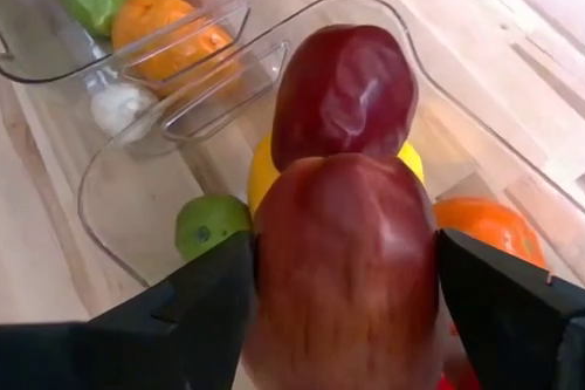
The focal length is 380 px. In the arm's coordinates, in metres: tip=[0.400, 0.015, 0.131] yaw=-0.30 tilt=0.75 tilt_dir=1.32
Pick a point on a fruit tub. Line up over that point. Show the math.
Fruit tub: at (148, 173)
Going straight down, the gripper lands at: (353, 245)
Gap right in the picture ≈ -0.139 m
Gap up in the picture ≈ 0.083 m
Picture right, in the arm's axes = (cos(yaw), sin(yaw)) = (cos(-0.30), sin(-0.30)) = (0.955, -0.296)
Picture up, in the arm's axes = (-sin(yaw), cos(yaw)) = (0.296, 0.955)
Move = gap right × picture right + gap up × picture up = -0.139 × (0.955, -0.296) + 0.083 × (0.296, 0.955) = (-0.108, 0.120) m
Goal = tip + move = (0.400, 0.015) + (-0.108, 0.120) = (0.292, 0.135) m
Length of the move = √((-0.108)² + 0.120²) = 0.161 m
Lined up to begin with (within 0.02 m)? 0.161 ≥ 0.02, so no
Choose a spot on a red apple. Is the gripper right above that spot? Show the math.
Red apple: at (348, 87)
Going straight down, the gripper lands at: (353, 245)
Gap right in the picture ≈ 0.001 m
Gap up in the picture ≈ 0.071 m
Picture right, in the arm's axes = (cos(yaw), sin(yaw)) = (cos(-0.30), sin(-0.30)) = (0.955, -0.296)
Picture up, in the arm's axes = (-sin(yaw), cos(yaw)) = (0.296, 0.955)
Move = gap right × picture right + gap up × picture up = 0.001 × (0.955, -0.296) + 0.071 × (0.296, 0.955) = (0.022, 0.068) m
Goal = tip + move = (0.400, 0.015) + (0.022, 0.068) = (0.422, 0.083) m
Length of the move = √(0.022² + 0.068²) = 0.071 m
Lined up (within 0.02 m)? 0.071 ≥ 0.02, so no
